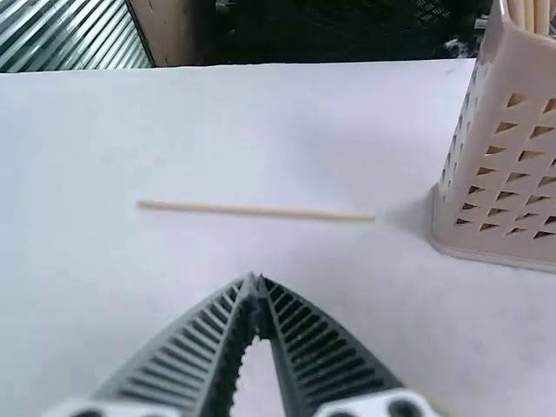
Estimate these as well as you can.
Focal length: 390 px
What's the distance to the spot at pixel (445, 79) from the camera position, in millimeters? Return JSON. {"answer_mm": 377}
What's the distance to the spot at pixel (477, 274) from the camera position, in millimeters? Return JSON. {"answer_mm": 249}
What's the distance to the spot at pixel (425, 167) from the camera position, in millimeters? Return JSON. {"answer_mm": 312}
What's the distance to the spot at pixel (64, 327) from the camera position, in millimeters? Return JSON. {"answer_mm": 265}
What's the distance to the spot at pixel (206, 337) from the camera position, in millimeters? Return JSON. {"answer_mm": 99}
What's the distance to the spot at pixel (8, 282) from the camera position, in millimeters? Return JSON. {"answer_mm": 294}
